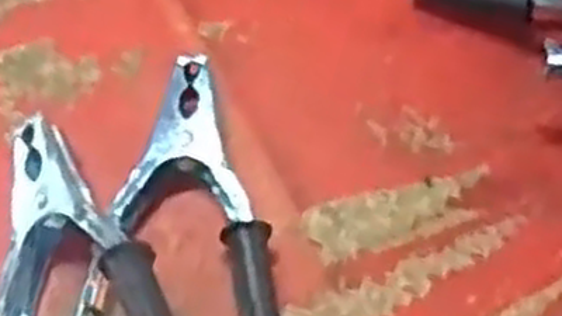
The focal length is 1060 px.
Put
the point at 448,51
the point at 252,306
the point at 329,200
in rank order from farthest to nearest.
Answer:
the point at 448,51 > the point at 329,200 > the point at 252,306

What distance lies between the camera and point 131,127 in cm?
49.4

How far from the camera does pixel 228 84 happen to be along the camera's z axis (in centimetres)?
50.6

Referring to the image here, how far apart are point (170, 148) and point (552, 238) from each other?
0.575 feet

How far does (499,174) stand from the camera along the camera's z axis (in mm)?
492

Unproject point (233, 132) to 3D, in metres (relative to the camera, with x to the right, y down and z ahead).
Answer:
(-0.022, -0.012, 0.492)

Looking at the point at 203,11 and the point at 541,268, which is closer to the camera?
the point at 541,268

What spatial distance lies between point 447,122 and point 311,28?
0.274 ft

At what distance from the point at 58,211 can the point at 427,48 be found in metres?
0.203

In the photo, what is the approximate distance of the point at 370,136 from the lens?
49.9 centimetres

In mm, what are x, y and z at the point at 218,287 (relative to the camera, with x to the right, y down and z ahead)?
(-27, 55, 452)

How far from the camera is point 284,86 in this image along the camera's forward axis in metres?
0.509

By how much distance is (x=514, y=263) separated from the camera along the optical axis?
466 millimetres

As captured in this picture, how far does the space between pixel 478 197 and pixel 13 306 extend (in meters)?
0.211

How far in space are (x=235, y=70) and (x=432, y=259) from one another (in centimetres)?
13.2

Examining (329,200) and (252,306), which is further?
(329,200)

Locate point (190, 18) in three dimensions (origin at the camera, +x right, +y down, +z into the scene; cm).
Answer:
(-4.5, -7.0, 52.7)

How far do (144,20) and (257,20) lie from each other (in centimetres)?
5.7

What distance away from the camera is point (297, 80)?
0.512m

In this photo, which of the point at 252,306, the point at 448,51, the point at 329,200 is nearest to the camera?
the point at 252,306

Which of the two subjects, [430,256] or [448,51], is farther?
[448,51]

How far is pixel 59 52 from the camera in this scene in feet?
1.667

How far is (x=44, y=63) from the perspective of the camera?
1.653 feet
